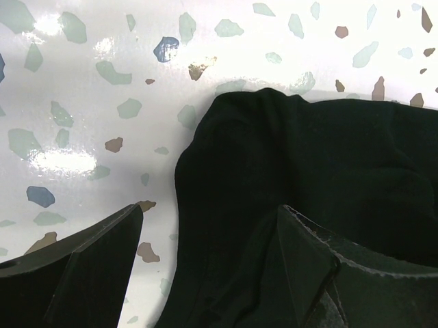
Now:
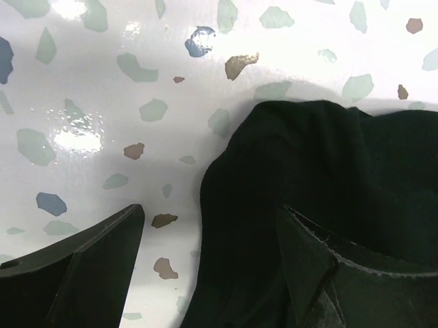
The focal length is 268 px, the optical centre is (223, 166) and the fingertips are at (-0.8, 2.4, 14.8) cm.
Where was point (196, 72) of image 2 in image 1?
[164, 74]
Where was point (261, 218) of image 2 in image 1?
[230, 200]
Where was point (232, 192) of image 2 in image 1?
[202, 177]
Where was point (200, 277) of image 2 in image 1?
[179, 259]
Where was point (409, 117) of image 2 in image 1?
[344, 104]
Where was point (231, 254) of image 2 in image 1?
[206, 234]
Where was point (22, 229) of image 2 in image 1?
[14, 221]
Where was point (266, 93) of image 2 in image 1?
[225, 89]
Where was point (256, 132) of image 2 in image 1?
[218, 122]
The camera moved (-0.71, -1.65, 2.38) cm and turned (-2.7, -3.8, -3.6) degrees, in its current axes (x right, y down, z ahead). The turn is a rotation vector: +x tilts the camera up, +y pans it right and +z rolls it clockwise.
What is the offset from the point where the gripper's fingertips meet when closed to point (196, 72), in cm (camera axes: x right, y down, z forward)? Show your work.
Match in image 1: (164, 74)
Lens distortion: small
Corrected for the turn = (164, 74) rotated by (2.7, 3.8, 3.6) degrees = (188, 58)
Disparity in y = 58 − 72 = -14 px
Pixels from centre = 58 − 166 = -108 px
Depth = (focal length × move down − pixels from centre × move ahead) / disparity = (268 × (-1.65) − (-108) × 2.38) / (-14) = (-442.2 − (-257.04)) / (-14) = -185.16 / (-14) = 13.2 cm
Right of the camera = (x − centre x) × depth / focal length = (196 − 223) × 13.2 / 268 = -1.3 cm
Down from the camera = (y − centre y) × depth / focal length = (72 − 166) × 13.2 / 268 = -4.6 cm
Offset = (right, down, depth) − fingertips = (-1.3, -4.6, 13.2) − (-0.8, 2.4, 14.8) = (-0.5, -7.0, -1.6) cm
Between the fingers? no
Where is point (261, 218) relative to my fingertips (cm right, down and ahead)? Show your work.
Match in image 1: (230, 200)
Lens distortion: small
Corrected for the turn = (230, 200) rotated by (2.7, 3.8, 3.6) degrees = (246, 188)
Disparity in y = 188 − 218 = -30 px
Pixels from centre = 188 − 166 = 22 px
Depth = (focal length × move down − pixels from centre × move ahead) / disparity = (268 × (-1.65) − 22 × 2.38) / (-30) = (-442.2 − 52.36) / (-30) = -494.56 / (-30) = 16.5 cm
Right of the camera = (x − centre x) × depth / focal length = (261 − 223) × 16.5 / 268 = 2.3 cm
Down from the camera = (y − centre y) × depth / focal length = (218 − 166) × 16.5 / 268 = 3.2 cm
Offset = (right, down, depth) − fingertips = (2.3, 3.2, 16.5) − (-0.8, 2.4, 14.8) = (3.1, 0.8, 1.7) cm
Between the fingers? maybe
